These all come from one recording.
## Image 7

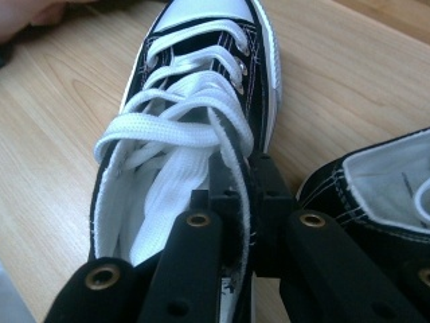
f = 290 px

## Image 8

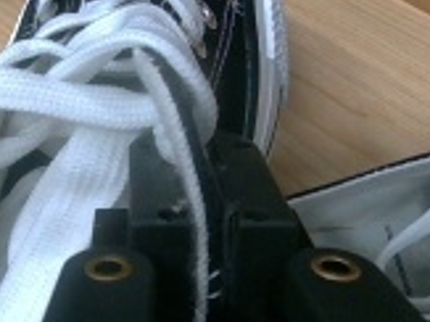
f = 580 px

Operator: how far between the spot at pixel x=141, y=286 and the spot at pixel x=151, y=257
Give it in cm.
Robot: 1.2 centimetres.
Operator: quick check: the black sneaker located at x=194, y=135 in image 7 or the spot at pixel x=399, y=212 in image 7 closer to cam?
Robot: The black sneaker located at x=194, y=135 in image 7.
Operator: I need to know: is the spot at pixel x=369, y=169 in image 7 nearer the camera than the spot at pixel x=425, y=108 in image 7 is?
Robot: Yes.
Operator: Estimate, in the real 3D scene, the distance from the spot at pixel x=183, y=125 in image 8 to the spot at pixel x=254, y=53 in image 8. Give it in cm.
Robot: 5.8 centimetres.
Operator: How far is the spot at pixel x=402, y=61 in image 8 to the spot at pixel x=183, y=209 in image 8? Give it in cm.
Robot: 20.7 centimetres.
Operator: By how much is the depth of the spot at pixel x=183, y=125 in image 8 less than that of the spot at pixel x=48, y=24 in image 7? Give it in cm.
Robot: 17.2 centimetres.
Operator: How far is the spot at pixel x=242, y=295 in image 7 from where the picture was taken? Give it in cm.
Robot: 8.1 centimetres.
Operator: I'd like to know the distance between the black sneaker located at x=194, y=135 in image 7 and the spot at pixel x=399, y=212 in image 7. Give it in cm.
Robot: 13.3 centimetres.
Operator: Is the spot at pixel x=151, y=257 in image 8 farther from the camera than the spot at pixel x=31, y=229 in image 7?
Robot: No.
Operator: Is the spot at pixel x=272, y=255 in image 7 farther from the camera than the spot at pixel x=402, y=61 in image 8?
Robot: No.
